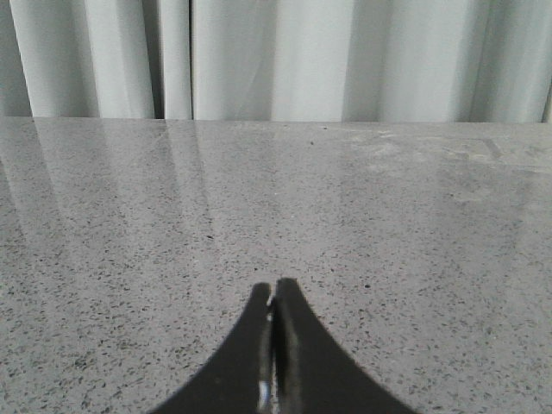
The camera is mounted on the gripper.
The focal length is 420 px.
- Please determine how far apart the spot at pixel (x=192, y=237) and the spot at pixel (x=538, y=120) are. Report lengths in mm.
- 579 millimetres.
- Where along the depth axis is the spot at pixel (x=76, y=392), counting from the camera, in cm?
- 19.7 centimetres.
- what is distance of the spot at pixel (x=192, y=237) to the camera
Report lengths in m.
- 0.327 metres.
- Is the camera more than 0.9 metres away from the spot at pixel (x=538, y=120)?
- No.
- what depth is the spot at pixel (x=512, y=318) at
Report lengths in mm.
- 243 millimetres.
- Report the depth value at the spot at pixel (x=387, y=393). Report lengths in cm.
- 6.7 centimetres.
